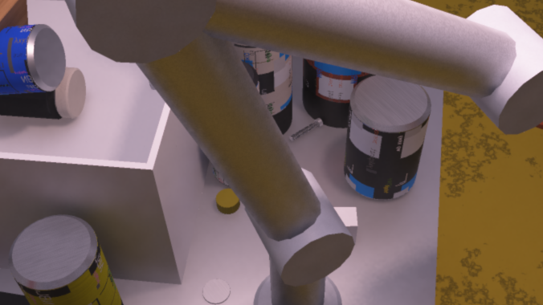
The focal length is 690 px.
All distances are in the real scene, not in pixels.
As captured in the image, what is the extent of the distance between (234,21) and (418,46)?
11.1 centimetres

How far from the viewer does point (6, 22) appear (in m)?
0.668

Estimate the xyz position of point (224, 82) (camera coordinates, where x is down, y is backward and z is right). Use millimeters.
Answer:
(-34, -327, -22)

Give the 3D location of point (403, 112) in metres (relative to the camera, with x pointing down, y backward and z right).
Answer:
(-0.036, -0.613, 0.118)

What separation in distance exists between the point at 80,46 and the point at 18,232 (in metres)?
0.320

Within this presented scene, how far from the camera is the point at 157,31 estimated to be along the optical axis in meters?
0.274

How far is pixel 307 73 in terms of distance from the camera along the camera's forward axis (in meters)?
0.722

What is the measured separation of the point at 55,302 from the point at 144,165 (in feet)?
0.407

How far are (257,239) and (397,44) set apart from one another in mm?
350

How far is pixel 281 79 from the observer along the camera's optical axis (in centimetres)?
68.1

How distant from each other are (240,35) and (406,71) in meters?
0.106

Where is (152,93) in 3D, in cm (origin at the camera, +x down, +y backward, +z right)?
(-6.8, -78.8, -13.7)

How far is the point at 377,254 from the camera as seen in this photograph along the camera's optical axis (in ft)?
2.124

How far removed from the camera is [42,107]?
729 millimetres

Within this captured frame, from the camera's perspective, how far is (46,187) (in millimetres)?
535

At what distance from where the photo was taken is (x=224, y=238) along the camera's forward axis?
0.663 metres

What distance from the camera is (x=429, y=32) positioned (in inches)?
14.22
